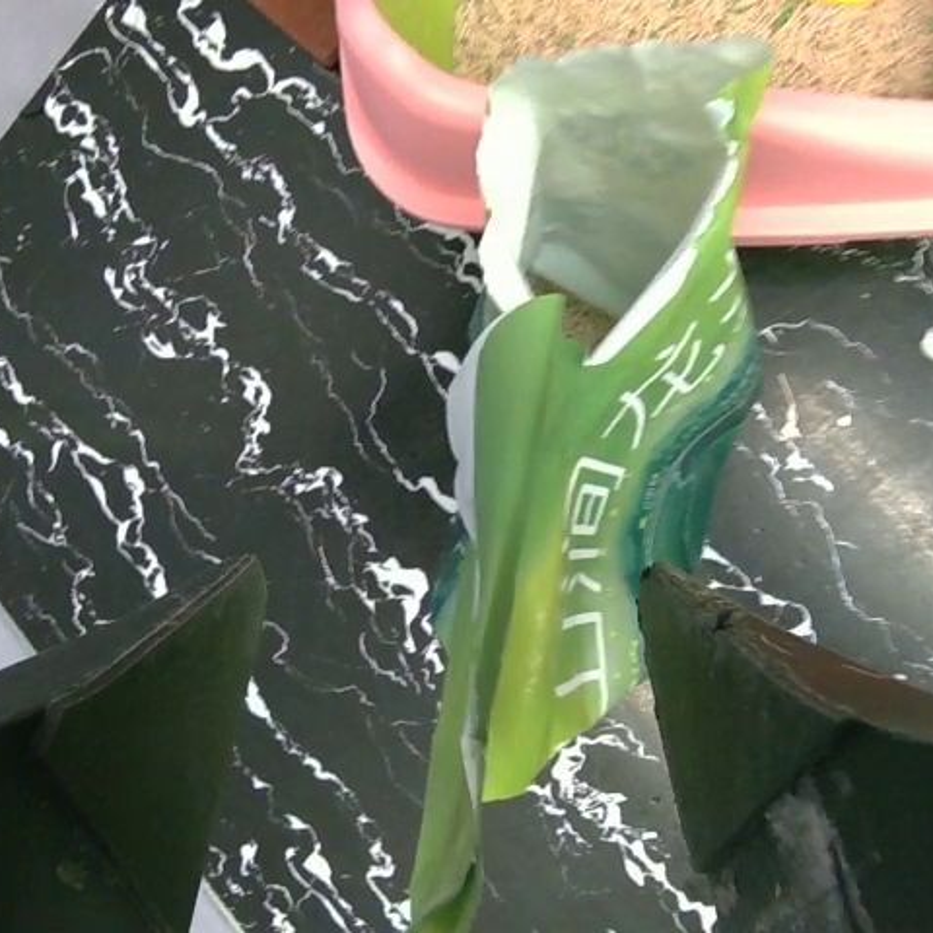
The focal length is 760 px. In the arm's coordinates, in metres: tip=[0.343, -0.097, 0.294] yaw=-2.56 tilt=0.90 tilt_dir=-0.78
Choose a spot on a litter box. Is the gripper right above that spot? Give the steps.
Litter box: pixel (844, 166)
Where the gripper would land: (578, 511)
Offset right in the picture ≈ 0.110 m
Offset up in the picture ≈ 0.136 m
Picture right, in the arm's axes = (cos(yaw), sin(yaw)) = (cos(-2.56), sin(-2.56)) = (-0.836, -0.549)
Picture up, in the arm's axes = (-sin(yaw), cos(yaw)) = (0.549, -0.836)
Move = offset right × picture right + offset up × picture up = 0.110 × (-0.836, -0.549) + 0.136 × (0.549, -0.836) = (-0.017, -0.174) m
Goal = tip + move = (0.343, -0.097) + (-0.017, -0.174) = (0.326, -0.271) m
Distance to move = √((-0.017)² + (-0.174)²) = 0.175 m
Lined up (within 0.02 m)? 0.175 ≥ 0.02, so no
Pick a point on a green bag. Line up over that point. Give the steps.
Green bag: pixel (589, 455)
Where the gripper would land: (578, 511)
Offset right in the picture ≈ 0.021 m
Offset up in the picture ≈ 0.025 m
Picture right, in the arm's axes = (cos(yaw), sin(yaw)) = (cos(-2.56), sin(-2.56)) = (-0.836, -0.549)
Picture up, in the arm's axes = (-sin(yaw), cos(yaw)) = (0.549, -0.836)
Move = offset right × picture right + offset up × picture up = 0.021 × (-0.836, -0.549) + 0.025 × (0.549, -0.836) = (-0.004, -0.032) m
Goal = tip + move = (0.343, -0.097) + (-0.004, -0.032) = (0.339, -0.129) m
Distance to move = √((-0.004)² + (-0.032)²) = 0.032 m
Lined up before the move (within 0.02 m)? 0.032 ≥ 0.02, so no
